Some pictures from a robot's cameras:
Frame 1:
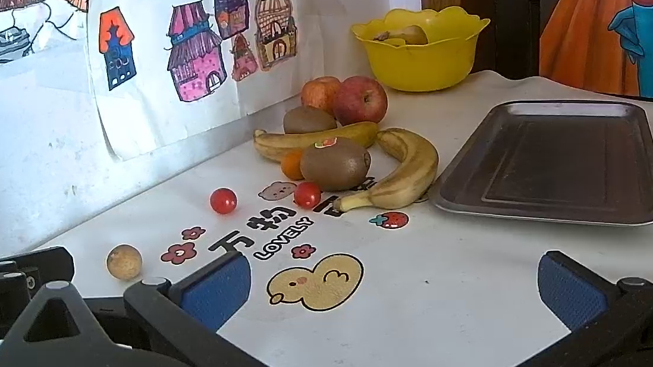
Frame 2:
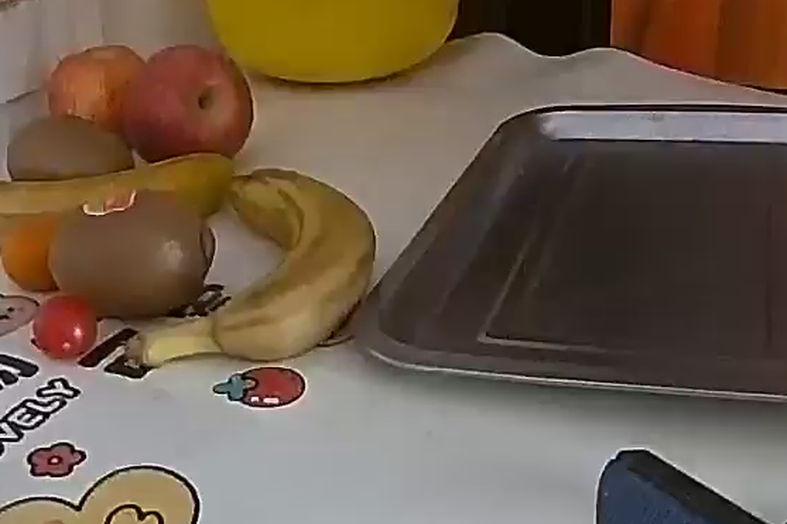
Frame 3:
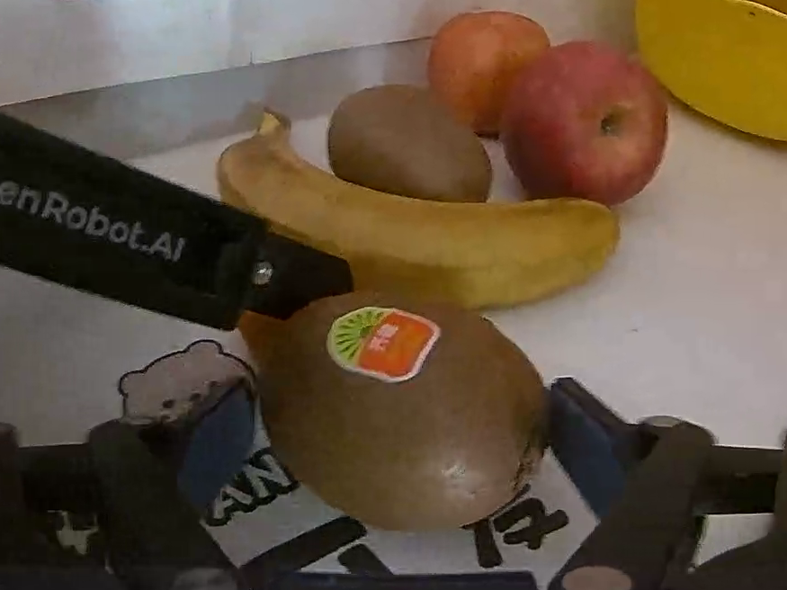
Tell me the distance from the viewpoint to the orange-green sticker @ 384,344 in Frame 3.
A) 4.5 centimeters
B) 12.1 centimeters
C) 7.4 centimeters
B
